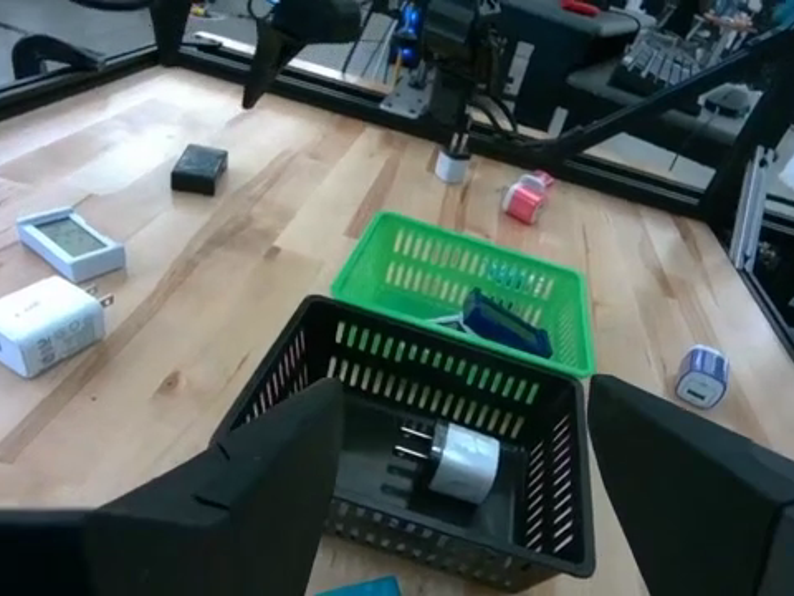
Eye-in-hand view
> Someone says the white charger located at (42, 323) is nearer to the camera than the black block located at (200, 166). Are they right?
yes
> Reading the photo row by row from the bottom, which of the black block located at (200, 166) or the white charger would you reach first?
the white charger
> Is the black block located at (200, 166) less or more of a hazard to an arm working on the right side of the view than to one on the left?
less
